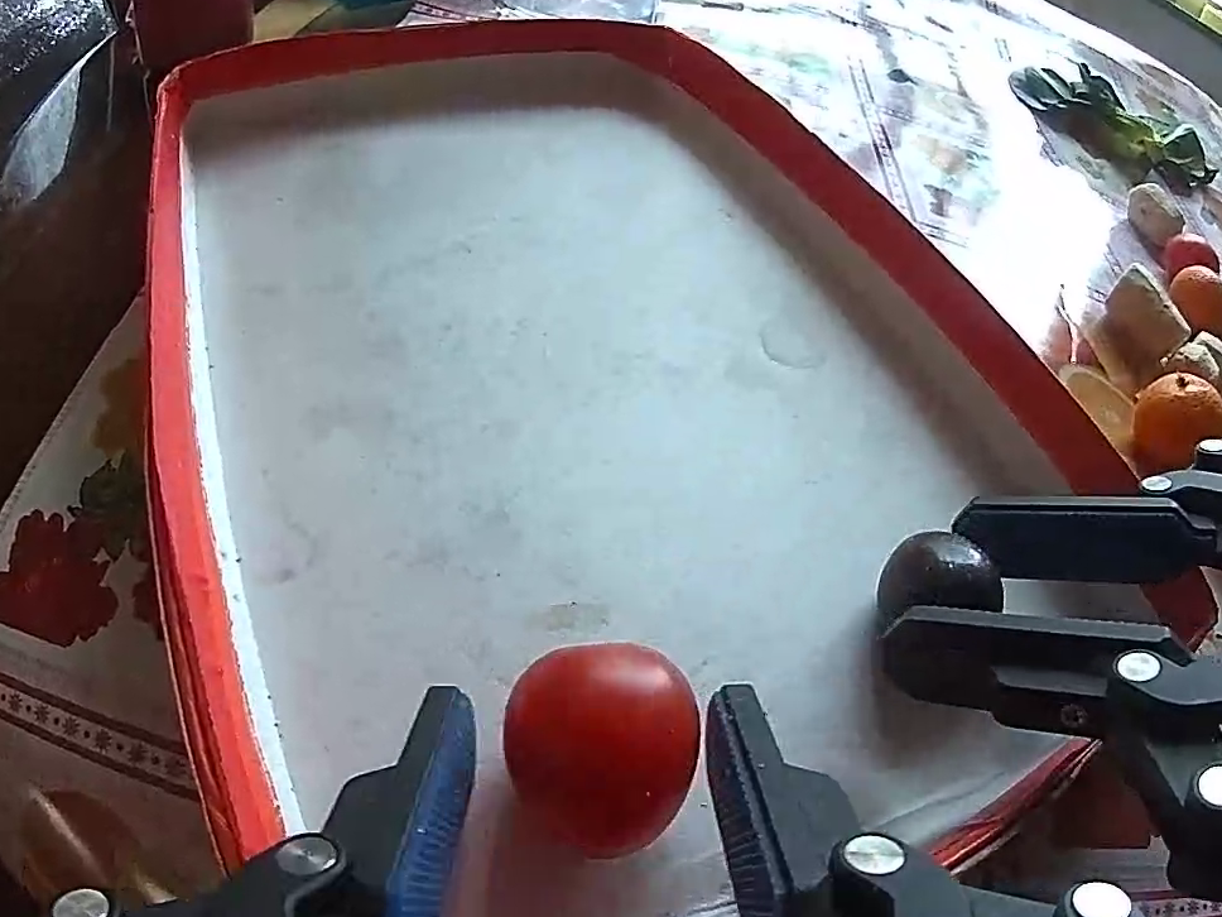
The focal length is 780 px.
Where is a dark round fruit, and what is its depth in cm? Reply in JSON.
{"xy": [938, 570], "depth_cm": 14.5}
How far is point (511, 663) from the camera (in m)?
0.14
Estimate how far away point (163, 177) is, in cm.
17.8
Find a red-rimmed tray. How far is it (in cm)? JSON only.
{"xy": [532, 341], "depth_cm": 19.5}
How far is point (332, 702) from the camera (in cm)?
13.3
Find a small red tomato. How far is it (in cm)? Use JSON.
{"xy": [601, 724], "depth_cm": 10.8}
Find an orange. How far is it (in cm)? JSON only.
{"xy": [1177, 411], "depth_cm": 19.7}
